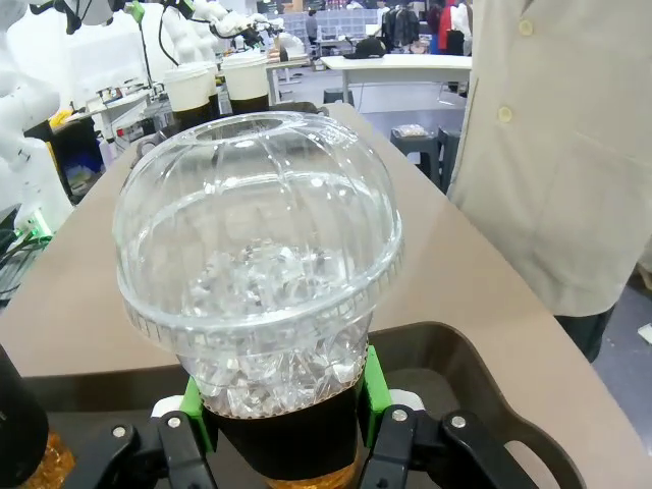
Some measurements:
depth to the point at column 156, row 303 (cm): 8
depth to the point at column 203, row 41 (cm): 222
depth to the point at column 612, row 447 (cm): 17
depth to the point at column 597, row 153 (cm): 30
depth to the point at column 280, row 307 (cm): 8
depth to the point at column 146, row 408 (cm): 23
